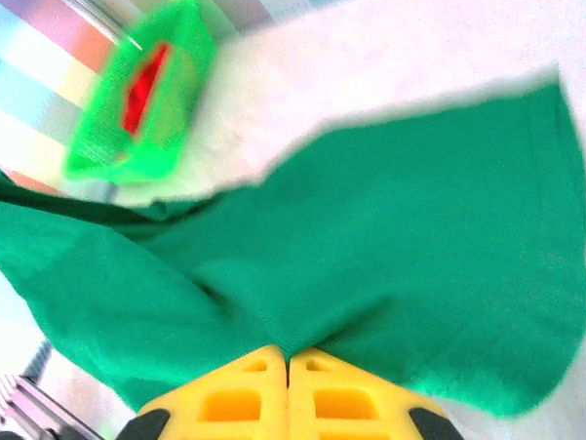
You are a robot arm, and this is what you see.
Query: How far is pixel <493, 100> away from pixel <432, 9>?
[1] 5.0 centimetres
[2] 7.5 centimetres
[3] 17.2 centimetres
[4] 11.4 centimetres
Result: [3] 17.2 centimetres
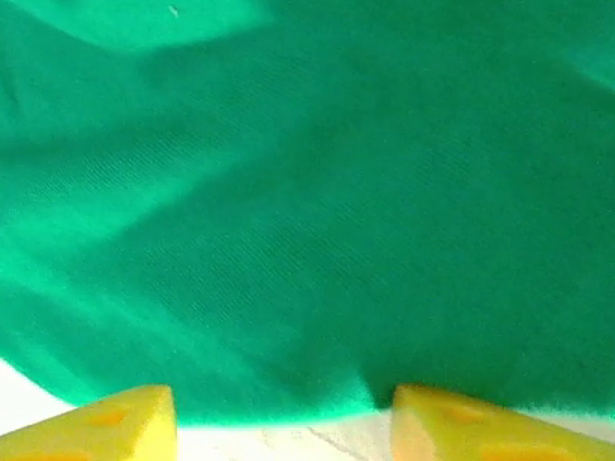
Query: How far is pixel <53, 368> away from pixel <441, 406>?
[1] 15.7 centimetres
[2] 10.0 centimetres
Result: [2] 10.0 centimetres
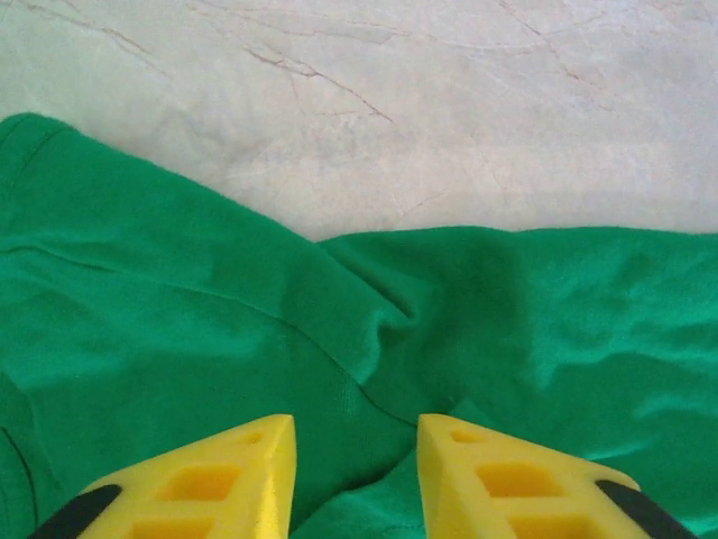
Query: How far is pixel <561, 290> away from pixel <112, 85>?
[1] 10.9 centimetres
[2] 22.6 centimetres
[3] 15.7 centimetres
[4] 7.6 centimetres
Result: [3] 15.7 centimetres
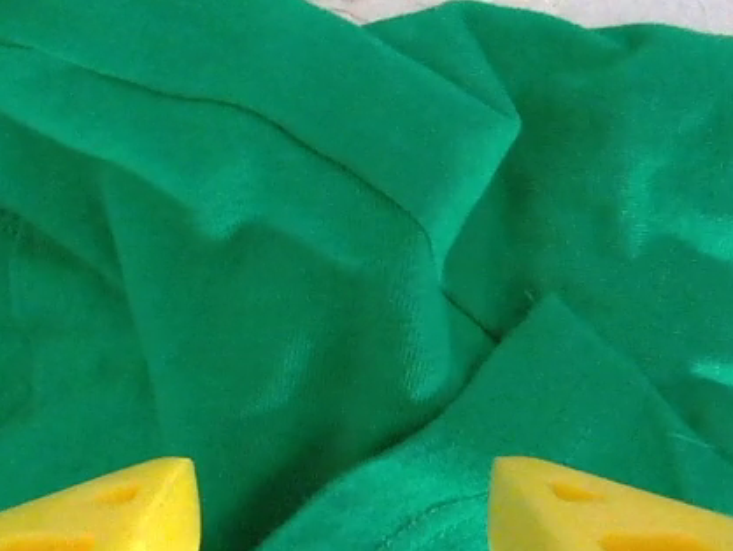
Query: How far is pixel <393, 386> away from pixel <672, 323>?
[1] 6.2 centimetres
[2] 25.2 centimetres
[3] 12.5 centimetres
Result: [1] 6.2 centimetres
